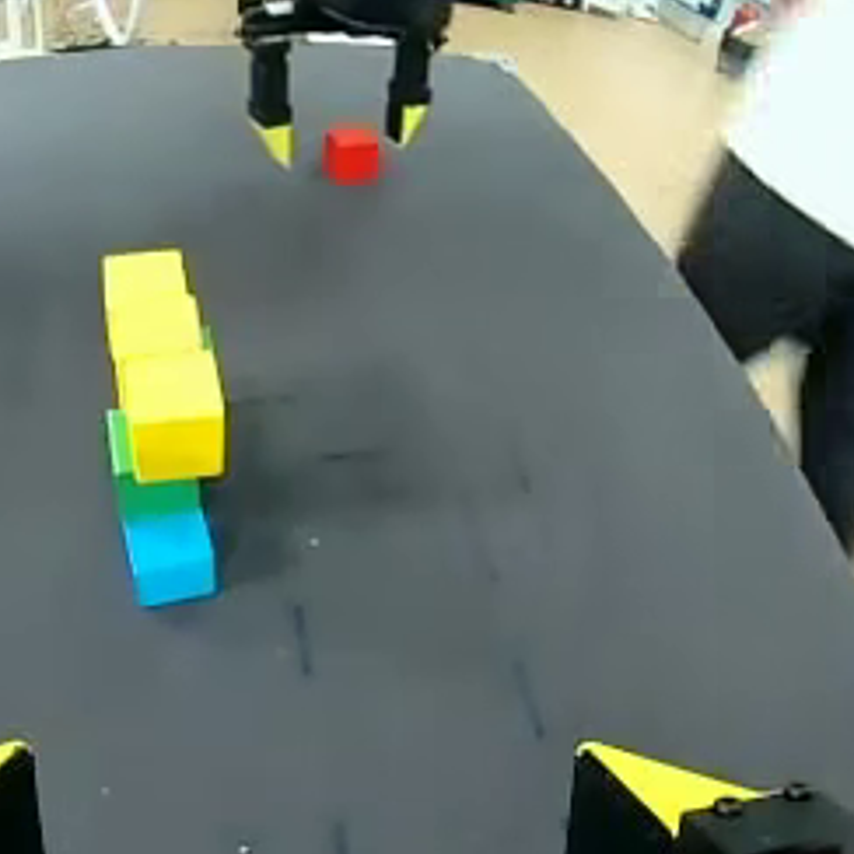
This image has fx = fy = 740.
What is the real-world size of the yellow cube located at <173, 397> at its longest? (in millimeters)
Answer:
It comes to about 42 mm.
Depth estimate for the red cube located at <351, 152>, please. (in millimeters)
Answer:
It's roughly 467 mm from the lens.
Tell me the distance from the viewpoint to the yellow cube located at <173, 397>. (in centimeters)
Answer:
22.8 cm.
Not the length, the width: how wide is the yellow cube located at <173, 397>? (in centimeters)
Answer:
About 2.9 cm, judging by the image.
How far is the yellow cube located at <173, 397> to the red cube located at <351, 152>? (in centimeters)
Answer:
About 32.0 cm.
